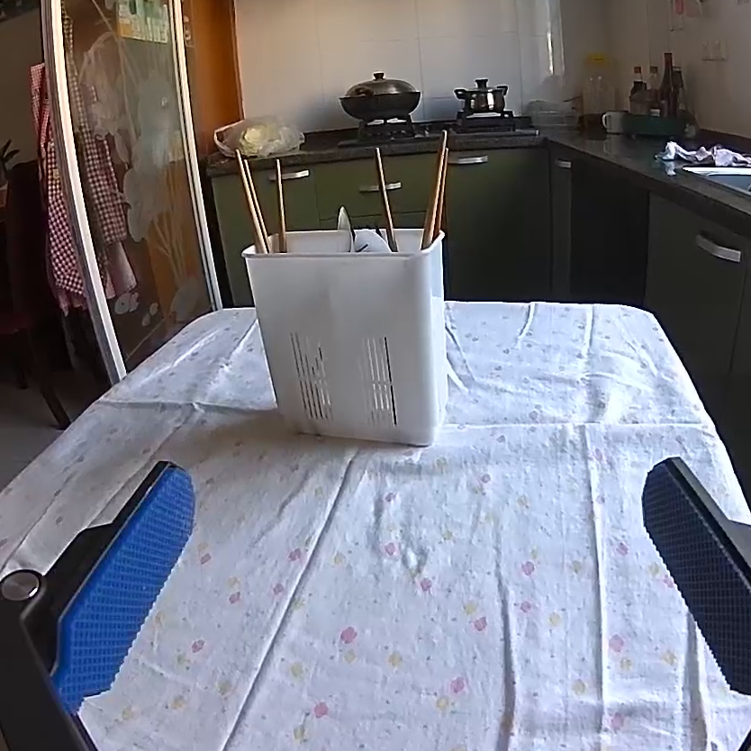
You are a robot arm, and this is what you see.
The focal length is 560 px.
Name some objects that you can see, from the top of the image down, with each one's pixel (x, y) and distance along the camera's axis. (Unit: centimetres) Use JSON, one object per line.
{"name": "black wok with lid", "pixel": [381, 97], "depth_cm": 201.0}
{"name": "green plastic basket", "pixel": [637, 125], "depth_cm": 183.8}

